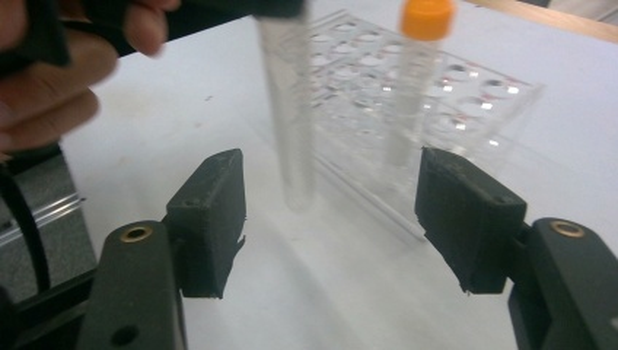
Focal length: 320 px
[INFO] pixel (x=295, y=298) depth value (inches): 6.9
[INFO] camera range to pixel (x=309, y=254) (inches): 7.5
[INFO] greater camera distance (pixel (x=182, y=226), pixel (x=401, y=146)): pixel (x=401, y=146)
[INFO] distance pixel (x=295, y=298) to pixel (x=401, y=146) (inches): 4.0
